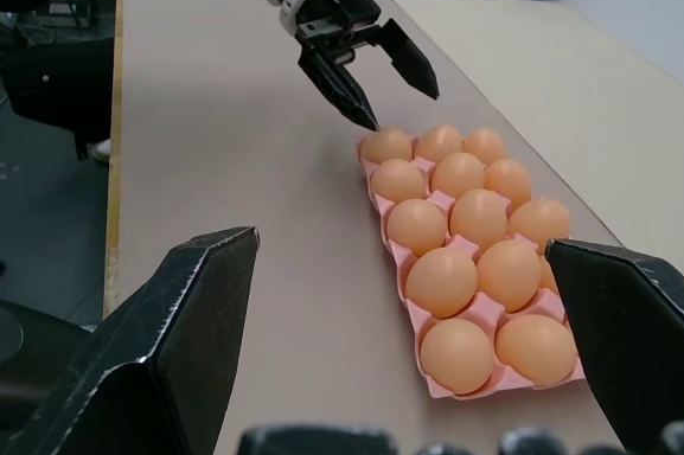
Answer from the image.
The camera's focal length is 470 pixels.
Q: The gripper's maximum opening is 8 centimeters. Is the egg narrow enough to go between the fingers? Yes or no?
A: Yes
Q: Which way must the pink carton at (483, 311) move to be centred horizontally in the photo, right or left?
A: Left
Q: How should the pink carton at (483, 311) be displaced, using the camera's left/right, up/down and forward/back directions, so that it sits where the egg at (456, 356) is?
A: Left: 2.1 centimeters, then down: 1.6 centimeters, then back: 3.3 centimeters
